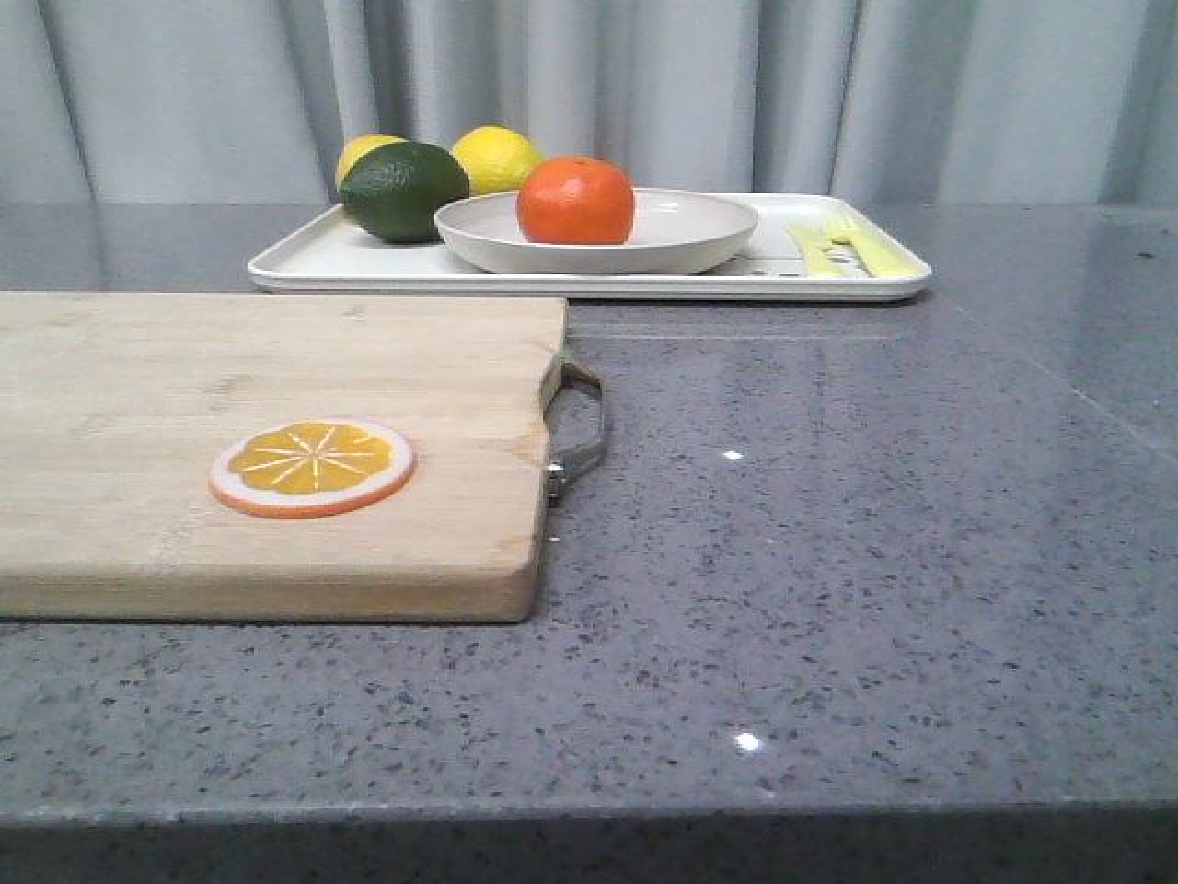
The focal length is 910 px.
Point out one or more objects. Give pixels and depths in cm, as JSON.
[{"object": "grey curtain", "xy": [103, 102], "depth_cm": 74.4}]
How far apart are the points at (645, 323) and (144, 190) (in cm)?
50.9
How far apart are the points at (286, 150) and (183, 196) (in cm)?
10.4
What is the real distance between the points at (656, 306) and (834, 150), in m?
0.357
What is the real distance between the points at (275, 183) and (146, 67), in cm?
13.6
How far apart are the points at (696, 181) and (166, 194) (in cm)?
44.6
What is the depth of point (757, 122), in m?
0.782
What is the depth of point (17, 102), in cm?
71.1
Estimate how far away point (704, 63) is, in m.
0.719
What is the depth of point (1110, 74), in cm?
73.1
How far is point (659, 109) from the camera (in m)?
0.755
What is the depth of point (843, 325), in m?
0.476
